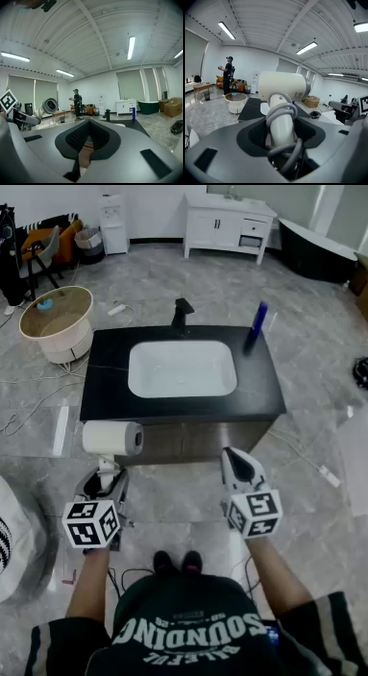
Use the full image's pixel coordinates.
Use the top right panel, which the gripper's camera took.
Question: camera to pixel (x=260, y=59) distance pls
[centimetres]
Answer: 270.8 centimetres

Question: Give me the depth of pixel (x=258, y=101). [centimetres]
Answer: 68.2 centimetres

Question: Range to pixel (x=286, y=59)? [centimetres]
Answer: 304.8 centimetres

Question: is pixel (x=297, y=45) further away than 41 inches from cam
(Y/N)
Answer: Y

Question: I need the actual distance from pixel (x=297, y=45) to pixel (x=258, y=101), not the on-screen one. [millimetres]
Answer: 2650 millimetres

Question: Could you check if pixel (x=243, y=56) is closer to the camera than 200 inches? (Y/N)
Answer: Y

